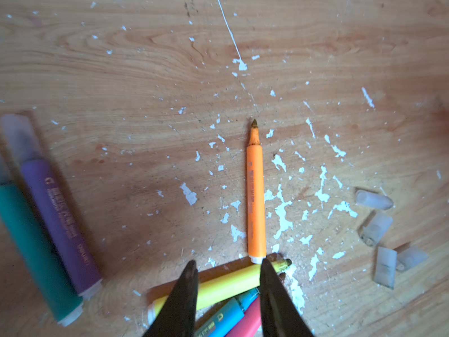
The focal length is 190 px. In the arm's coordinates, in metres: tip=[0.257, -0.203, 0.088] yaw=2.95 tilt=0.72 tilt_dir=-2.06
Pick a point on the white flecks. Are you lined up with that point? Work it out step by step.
White flecks: at (280, 215)
Where the gripper would land if it went straight down: (201, 243)
Error right in the picture ≈ 0.078 m
Error up in the picture ≈ 0.021 m
Picture right, in the arm's axes = (cos(yaw), sin(yaw)) = (cos(2.95), sin(2.95)) = (-0.982, 0.190)
Picture up, in the arm's axes = (-sin(yaw), cos(yaw)) = (-0.190, -0.982)
Move = error right × picture right + error up × picture up = 0.078 × (-0.982, 0.190) + 0.021 × (-0.190, -0.982) = (-0.081, -0.006) m
Target = tip + move = (0.257, -0.203) + (-0.081, -0.006) = (0.176, -0.209) m
Distance to move = √((-0.081)² + (-0.006)²) = 0.081 m
Lined up (within 0.02 m)? 0.081 ≥ 0.02, so no
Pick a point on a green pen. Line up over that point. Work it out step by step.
Green pen: at (30, 233)
Where the gripper would land if it went straight down: (201, 243)
Error right in the picture ≈ -0.119 m
Error up in the picture ≈ 0.014 m
Picture right, in the arm's axes = (cos(yaw), sin(yaw)) = (cos(2.95), sin(2.95)) = (-0.982, 0.190)
Picture up, in the arm's axes = (-sin(yaw), cos(yaw)) = (-0.190, -0.982)
Move = error right × picture right + error up × picture up = -0.119 × (-0.982, 0.190) + 0.014 × (-0.190, -0.982) = (0.114, -0.036) m
Target = tip + move = (0.257, -0.203) + (0.114, -0.036) = (0.371, -0.239) m
Distance to move = √(0.114² + (-0.036)²) = 0.120 m
Lined up before moving (within 0.02 m)? 0.120 ≥ 0.02, so no
